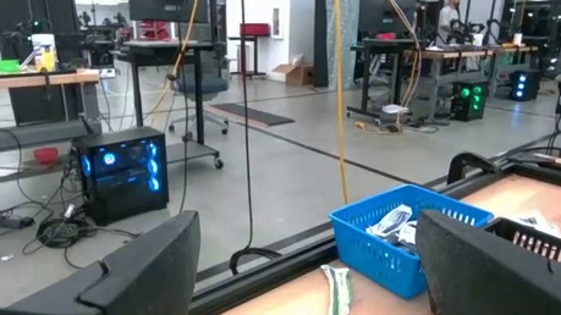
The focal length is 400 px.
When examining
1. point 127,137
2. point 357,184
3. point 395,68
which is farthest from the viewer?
point 395,68

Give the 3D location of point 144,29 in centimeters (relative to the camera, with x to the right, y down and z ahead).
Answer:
(-92.4, -86.8, 264.8)

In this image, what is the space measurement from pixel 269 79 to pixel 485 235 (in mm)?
6028

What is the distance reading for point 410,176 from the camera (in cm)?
274.0

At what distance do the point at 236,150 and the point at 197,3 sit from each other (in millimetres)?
1322

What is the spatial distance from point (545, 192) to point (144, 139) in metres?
1.952

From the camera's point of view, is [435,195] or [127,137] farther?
[127,137]

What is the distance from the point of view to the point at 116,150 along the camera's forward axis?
6.945ft

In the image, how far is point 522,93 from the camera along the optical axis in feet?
15.652

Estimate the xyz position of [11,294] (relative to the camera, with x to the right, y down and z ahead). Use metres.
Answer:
(-1.097, 0.560, 1.570)

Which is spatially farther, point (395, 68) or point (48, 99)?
point (395, 68)

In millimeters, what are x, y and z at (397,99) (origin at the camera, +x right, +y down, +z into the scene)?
(1202, -598, 4096)

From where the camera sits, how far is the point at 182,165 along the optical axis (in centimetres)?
300.8

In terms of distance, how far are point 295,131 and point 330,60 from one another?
177.7cm

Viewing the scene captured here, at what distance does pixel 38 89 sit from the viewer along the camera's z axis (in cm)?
241.9

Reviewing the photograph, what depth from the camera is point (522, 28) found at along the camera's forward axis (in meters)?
4.806

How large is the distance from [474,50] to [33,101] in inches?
143.77

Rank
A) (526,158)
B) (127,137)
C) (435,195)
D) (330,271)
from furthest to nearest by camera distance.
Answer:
(127,137), (526,158), (435,195), (330,271)

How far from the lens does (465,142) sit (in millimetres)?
3517

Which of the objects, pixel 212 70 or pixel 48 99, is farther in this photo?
pixel 212 70

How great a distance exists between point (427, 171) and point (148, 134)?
6.213 ft

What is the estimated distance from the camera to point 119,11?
4.230m

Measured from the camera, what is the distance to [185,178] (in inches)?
108.32
